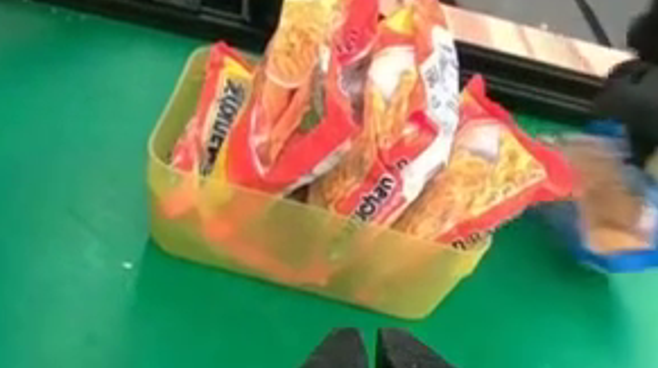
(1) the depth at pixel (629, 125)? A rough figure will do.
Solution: around 41 cm
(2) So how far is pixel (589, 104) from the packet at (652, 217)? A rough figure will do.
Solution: around 22 cm
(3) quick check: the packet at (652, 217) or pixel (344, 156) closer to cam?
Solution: pixel (344, 156)
